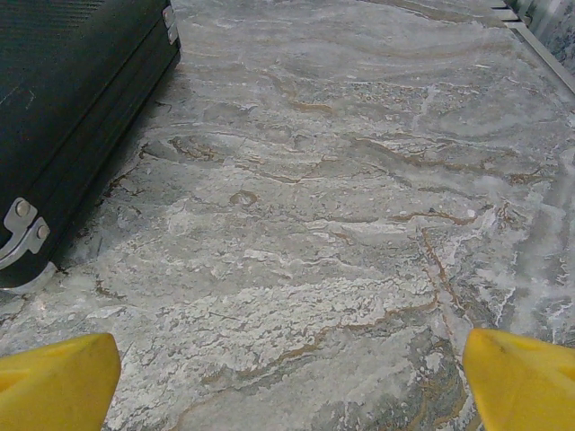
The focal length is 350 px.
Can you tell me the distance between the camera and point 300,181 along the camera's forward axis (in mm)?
203

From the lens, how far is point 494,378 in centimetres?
8.2

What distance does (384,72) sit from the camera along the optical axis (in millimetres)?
272

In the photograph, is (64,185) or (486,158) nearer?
(64,185)

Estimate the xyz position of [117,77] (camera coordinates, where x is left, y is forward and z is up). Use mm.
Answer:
(91, 185, 74)

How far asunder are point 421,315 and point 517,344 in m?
0.08

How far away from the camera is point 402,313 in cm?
15.6

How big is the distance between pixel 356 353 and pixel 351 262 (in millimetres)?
43

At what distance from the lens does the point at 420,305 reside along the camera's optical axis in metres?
0.16

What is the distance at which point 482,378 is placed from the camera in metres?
0.09

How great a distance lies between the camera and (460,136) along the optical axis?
229mm

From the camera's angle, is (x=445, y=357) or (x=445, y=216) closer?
(x=445, y=357)

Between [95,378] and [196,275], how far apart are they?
0.08 metres

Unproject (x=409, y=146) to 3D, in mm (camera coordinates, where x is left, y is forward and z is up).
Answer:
(-76, 222, 44)

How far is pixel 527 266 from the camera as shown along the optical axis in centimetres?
17.1

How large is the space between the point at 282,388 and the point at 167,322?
0.186 ft

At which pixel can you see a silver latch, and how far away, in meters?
(22,233), 0.135 meters

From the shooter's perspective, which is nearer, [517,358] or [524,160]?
[517,358]
